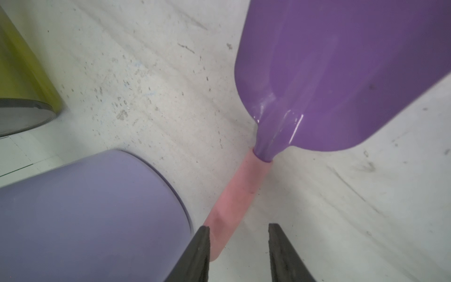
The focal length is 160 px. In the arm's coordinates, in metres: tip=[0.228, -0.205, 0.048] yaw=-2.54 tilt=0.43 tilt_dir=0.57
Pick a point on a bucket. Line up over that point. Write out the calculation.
Bucket: at (85, 207)
Where the gripper would land: (243, 209)
Gap right in the image ~ -0.100 m
Gap up in the image ~ 0.002 m
Image right, in the arm's axes = (cos(yaw), sin(yaw)) = (cos(-2.54), sin(-2.54)) = (-0.824, -0.566)
Image up, in the arm's axes = (-sin(yaw), cos(yaw)) = (0.566, -0.824)
Move = gap right * image right + gap up * image up = -0.100 * (-0.824, -0.566) + 0.002 * (0.566, -0.824) = (0.084, 0.055) m
Goal = tip + move = (0.228, -0.205) + (0.084, 0.055) = (0.312, -0.150) m
Distance to move = sqrt(0.084**2 + 0.055**2) = 0.100 m
Already lined up (within 0.02 m)? 0.100 >= 0.02, so no
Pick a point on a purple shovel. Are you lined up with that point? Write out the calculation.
Purple shovel: at (341, 73)
Where the gripper would land: (243, 209)
Gap right in the image ~ 0.039 m
Gap up in the image ~ 0.082 m
Image right, in the arm's axes = (cos(yaw), sin(yaw)) = (cos(-2.54), sin(-2.54)) = (-0.824, -0.566)
Image up, in the arm's axes = (-sin(yaw), cos(yaw)) = (0.566, -0.824)
Move = gap right * image right + gap up * image up = 0.039 * (-0.824, -0.566) + 0.082 * (0.566, -0.824) = (0.014, -0.090) m
Goal = tip + move = (0.228, -0.205) + (0.014, -0.090) = (0.242, -0.295) m
Distance to move = sqrt(0.014**2 + (-0.090)**2) = 0.091 m
Lined up (within 0.02 m)? 0.091 >= 0.02, so no
